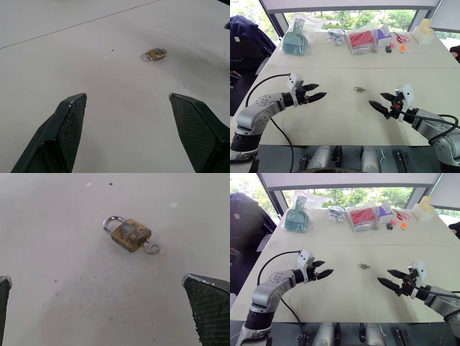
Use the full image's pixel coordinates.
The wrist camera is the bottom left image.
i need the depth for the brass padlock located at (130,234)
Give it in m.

about 0.211 m

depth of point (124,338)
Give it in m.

about 0.166 m

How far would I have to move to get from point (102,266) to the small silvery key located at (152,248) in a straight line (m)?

about 0.042 m

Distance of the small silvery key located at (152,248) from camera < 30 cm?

yes

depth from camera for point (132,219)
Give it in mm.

about 220 mm

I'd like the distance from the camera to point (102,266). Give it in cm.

about 21.0 cm

